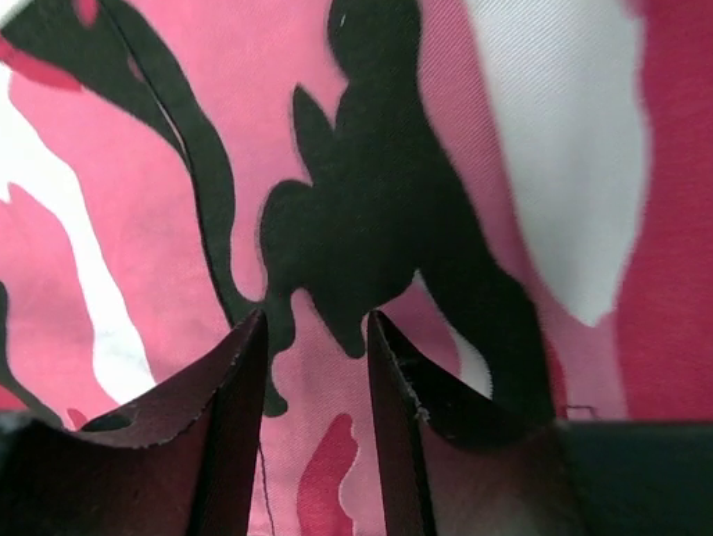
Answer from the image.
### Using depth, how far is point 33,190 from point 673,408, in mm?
The estimated distance from point 673,408 to point 33,190 is 208 mm.

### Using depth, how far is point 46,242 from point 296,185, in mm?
The estimated distance from point 296,185 to point 46,242 is 111 mm.

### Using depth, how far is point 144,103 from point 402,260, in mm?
The estimated distance from point 402,260 to point 144,103 is 90 mm.

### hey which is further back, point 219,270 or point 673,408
Between point 219,270 and point 673,408, the more distant from the lens is point 219,270.

